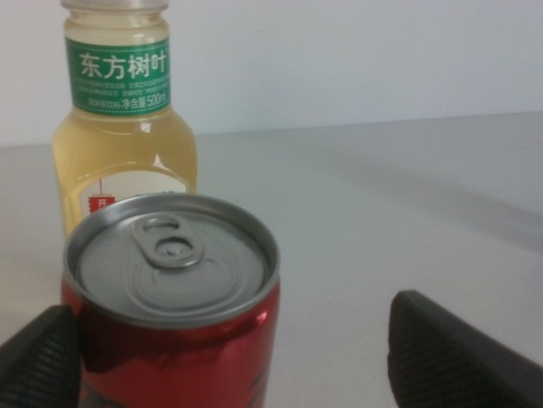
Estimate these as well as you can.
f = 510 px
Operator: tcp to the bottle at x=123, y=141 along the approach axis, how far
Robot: 9.6 centimeters
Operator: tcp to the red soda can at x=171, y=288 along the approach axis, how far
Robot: 0.5 centimeters
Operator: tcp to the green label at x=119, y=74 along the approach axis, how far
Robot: 9.5 centimeters
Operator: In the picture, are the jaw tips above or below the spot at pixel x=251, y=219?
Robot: Below
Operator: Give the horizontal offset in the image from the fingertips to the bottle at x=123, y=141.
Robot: Left by 4.2 centimeters
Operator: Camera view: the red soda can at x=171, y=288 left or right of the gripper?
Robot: Left
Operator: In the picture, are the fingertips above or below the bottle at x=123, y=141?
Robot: Below
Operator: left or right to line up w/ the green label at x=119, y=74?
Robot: Left
